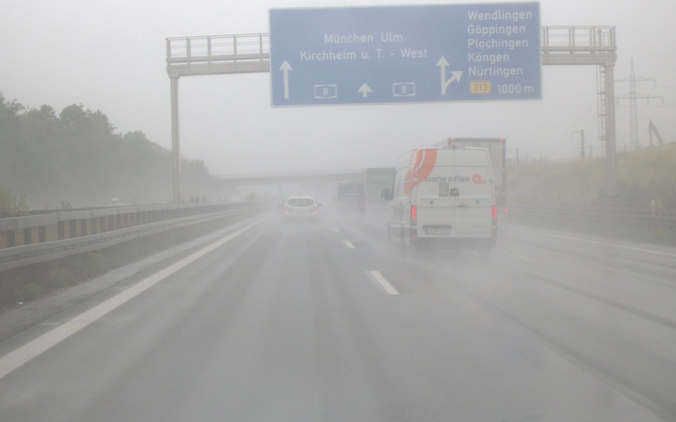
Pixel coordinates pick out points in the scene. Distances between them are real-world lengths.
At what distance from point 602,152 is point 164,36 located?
21527 millimetres

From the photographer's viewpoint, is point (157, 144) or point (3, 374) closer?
point (3, 374)

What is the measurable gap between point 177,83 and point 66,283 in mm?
45198

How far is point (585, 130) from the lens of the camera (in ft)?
218

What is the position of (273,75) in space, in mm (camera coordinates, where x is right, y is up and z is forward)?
(-3084, 6459, 66584)

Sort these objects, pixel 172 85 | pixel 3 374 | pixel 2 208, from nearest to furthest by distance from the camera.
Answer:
pixel 3 374, pixel 2 208, pixel 172 85

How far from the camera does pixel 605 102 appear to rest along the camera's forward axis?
2605 inches

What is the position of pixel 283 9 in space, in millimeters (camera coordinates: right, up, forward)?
(-2610, 9585, 66447)

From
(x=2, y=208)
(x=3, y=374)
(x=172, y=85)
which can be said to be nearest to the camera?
(x=3, y=374)

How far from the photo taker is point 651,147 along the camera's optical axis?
216 feet

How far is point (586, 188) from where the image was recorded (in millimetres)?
66502

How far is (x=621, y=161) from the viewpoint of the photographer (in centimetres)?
6634

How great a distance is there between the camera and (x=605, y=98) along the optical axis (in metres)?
66.2

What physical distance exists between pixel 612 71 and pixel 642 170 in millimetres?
4880

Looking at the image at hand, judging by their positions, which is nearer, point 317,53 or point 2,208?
point 2,208

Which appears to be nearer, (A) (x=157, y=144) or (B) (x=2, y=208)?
(B) (x=2, y=208)

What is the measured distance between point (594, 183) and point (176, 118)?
2013 cm

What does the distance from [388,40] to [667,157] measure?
46.9 ft

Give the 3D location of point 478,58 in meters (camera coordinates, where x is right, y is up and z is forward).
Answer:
(6.68, 7.24, 66.58)

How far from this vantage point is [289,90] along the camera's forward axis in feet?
219

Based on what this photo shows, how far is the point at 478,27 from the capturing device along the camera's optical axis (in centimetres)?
6665

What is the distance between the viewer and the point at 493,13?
66.7 metres

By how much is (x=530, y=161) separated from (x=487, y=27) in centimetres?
670
